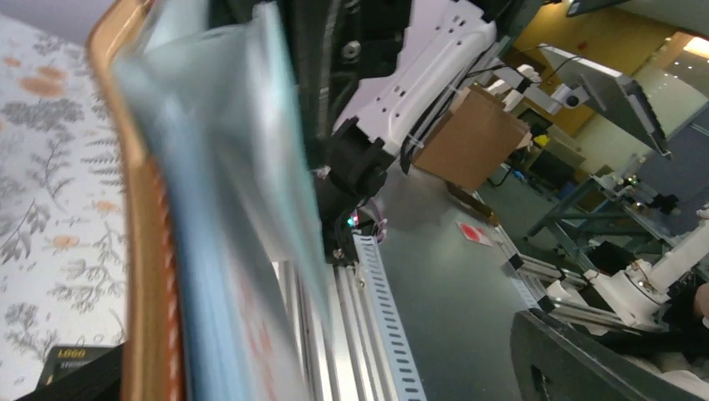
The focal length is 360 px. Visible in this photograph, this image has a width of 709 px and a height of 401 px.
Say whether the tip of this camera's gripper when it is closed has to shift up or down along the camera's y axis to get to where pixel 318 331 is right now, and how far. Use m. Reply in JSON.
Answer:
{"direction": "down", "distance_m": 0.108}

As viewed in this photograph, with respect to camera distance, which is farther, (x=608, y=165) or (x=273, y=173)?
(x=608, y=165)

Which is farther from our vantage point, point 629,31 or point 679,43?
point 629,31

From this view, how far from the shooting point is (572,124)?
212.89 inches

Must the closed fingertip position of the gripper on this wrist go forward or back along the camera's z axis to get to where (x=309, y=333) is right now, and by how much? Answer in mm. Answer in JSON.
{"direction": "forward", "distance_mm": 287}

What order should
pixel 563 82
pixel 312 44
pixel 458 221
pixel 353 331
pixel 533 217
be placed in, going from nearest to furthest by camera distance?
pixel 312 44 → pixel 353 331 → pixel 458 221 → pixel 563 82 → pixel 533 217

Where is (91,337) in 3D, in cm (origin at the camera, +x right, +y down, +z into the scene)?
(-20.2, 10.5, 27.3)

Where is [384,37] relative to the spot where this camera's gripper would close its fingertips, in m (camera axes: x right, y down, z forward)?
(0.010, -0.106, 0.063)

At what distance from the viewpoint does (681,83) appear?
396.3 centimetres

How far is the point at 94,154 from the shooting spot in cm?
40.8

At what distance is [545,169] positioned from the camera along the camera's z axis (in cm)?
532.6

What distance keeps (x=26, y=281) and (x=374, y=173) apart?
34.9 centimetres

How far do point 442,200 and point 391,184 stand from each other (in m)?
0.155

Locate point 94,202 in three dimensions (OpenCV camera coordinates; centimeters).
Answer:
(-26.4, 0.3, 36.1)

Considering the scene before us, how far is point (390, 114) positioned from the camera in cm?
44.9

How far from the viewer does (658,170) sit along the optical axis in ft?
10.108

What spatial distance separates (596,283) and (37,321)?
104.2cm

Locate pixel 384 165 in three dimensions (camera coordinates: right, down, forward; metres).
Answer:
(0.036, -0.043, 0.467)

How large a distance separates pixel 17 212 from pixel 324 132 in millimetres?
357

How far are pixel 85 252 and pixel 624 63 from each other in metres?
5.731

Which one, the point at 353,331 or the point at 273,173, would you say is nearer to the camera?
the point at 273,173

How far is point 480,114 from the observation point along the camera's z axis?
34.37 inches

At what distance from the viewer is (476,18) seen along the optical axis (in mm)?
412

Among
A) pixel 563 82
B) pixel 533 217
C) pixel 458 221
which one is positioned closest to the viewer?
pixel 458 221

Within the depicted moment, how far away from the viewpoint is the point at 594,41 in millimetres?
4675

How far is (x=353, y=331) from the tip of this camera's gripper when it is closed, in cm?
33.7

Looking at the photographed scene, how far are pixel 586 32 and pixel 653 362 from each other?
5202mm
